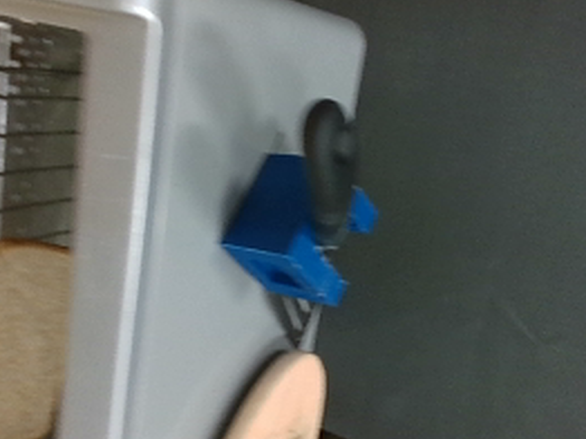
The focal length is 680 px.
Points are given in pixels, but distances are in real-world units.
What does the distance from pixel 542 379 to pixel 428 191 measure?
16.2 centimetres

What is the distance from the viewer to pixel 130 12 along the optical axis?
223 millimetres

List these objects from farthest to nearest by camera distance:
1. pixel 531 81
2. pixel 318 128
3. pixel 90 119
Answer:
pixel 531 81 > pixel 90 119 > pixel 318 128

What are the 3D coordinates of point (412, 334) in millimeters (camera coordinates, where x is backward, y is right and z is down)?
(-549, 96, 92)

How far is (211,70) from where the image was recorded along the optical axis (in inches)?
10.14

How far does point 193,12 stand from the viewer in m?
0.241

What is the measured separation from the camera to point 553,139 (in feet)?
1.604

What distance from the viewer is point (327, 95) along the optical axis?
1.168 feet

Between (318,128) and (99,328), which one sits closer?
(318,128)

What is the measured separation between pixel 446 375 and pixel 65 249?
1.043 feet

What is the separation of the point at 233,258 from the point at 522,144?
28.5 cm

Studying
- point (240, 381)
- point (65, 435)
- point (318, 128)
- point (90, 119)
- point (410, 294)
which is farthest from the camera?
point (410, 294)

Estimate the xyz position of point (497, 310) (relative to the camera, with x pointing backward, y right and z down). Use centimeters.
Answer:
(-51.5, 15.4, 6.8)

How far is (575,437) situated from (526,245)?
14.4 centimetres

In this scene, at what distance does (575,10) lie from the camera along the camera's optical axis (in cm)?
47.5

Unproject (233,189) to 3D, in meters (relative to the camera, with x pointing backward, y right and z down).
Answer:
(-0.292, -0.025, -0.013)

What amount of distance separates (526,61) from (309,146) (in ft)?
1.098

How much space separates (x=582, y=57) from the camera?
18.73 inches

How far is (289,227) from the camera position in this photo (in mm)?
277

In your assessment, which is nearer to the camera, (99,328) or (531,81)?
(99,328)

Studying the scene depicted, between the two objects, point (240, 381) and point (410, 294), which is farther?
point (410, 294)

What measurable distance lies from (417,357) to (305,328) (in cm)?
17.6

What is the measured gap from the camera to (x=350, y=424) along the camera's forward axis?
591 millimetres
